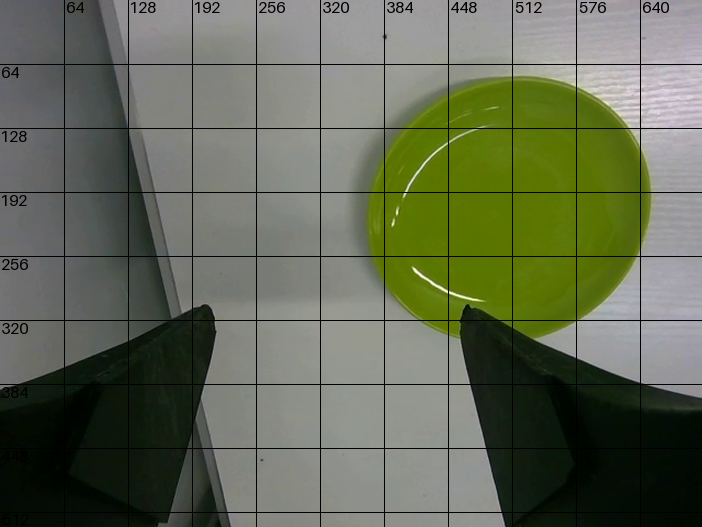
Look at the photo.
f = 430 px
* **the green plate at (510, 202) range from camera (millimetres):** 243
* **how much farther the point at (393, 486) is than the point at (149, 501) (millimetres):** 235
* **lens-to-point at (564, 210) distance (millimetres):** 240
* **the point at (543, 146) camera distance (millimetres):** 229
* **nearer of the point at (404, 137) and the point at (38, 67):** point at (404, 137)
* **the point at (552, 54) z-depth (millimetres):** 218
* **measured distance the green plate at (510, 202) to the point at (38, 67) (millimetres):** 297
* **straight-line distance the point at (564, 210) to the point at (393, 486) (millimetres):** 244
